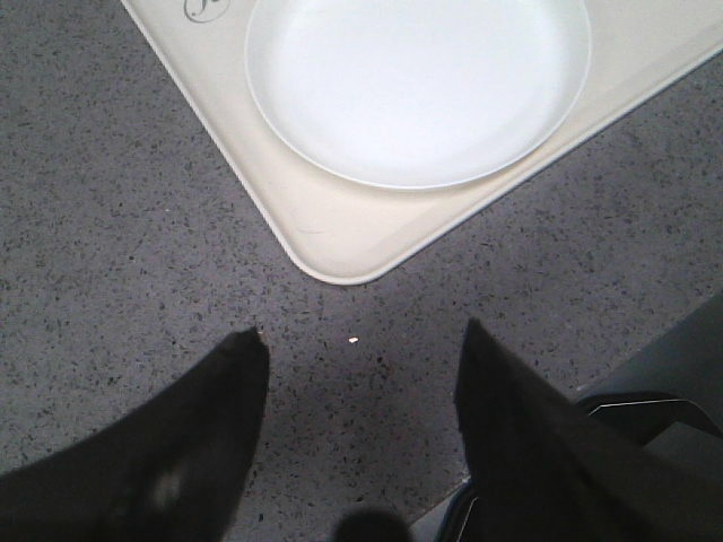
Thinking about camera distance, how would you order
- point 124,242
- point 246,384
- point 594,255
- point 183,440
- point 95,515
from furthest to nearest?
1. point 124,242
2. point 594,255
3. point 246,384
4. point 183,440
5. point 95,515

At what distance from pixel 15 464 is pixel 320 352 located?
146mm

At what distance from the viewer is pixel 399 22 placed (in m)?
0.325

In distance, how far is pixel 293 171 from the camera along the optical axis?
29.7 cm

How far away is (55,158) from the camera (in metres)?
0.313

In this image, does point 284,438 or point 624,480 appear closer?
point 624,480

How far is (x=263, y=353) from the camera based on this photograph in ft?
0.395

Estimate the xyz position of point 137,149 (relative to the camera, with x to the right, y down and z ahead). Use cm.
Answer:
(-12.6, -5.4, 31.1)

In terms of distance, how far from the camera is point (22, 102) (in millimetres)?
330

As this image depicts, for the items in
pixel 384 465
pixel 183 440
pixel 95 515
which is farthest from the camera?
pixel 384 465

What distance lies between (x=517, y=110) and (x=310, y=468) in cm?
20.6

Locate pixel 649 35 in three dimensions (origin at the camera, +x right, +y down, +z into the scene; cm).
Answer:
(15.8, -11.6, 30.8)

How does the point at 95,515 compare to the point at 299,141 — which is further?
the point at 299,141

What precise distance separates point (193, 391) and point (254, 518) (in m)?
0.173

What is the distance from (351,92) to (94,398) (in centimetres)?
20.3

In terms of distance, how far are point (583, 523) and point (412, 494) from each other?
0.584 feet

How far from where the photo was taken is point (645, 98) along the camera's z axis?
0.292 m

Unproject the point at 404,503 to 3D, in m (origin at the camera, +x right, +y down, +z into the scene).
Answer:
(0.018, 0.108, 0.233)

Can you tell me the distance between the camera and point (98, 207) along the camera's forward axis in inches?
11.78

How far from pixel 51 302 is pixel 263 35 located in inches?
7.20

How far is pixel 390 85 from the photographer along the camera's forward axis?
30.9 cm

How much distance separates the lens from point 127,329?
0.272 metres

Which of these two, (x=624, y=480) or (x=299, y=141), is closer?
(x=624, y=480)
